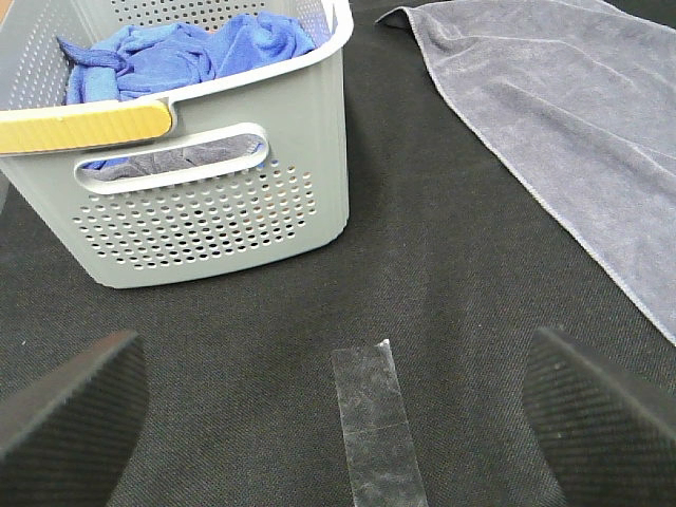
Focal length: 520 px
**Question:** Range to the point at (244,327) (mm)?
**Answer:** 412 mm

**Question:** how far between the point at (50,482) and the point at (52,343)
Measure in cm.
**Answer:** 38.3 cm

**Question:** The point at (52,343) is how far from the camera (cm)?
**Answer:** 41.6 cm

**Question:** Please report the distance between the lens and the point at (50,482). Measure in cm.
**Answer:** 8.2 cm

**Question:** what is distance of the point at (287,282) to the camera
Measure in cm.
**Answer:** 43.6 cm

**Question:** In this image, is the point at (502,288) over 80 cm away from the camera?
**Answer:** no

